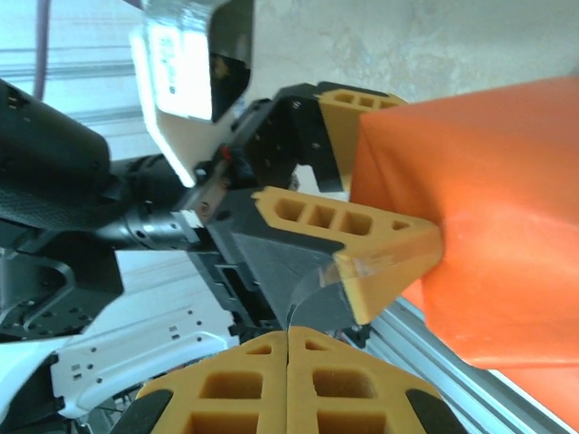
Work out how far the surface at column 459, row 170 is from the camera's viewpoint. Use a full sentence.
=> The camera's distance to the surface at column 459, row 170 comes out to 12.0 centimeters.
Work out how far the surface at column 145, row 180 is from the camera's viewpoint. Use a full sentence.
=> The camera's distance to the surface at column 145, row 180 comes out to 19.2 centimeters.
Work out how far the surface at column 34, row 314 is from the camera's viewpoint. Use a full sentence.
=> The camera's distance to the surface at column 34, row 314 comes out to 21.5 centimeters.
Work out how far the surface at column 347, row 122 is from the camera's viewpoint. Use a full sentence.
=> The camera's distance to the surface at column 347, row 122 comes out to 19.3 centimeters.
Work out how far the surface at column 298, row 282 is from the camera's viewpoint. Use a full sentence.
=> The camera's distance to the surface at column 298, row 282 comes out to 12.8 centimeters.
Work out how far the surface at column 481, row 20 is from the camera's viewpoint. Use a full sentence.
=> The camera's distance to the surface at column 481, row 20 comes out to 25.1 centimeters.
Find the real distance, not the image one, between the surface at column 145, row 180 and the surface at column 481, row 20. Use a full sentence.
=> The actual distance between the surface at column 145, row 180 and the surface at column 481, row 20 is close to 24.2 centimeters.
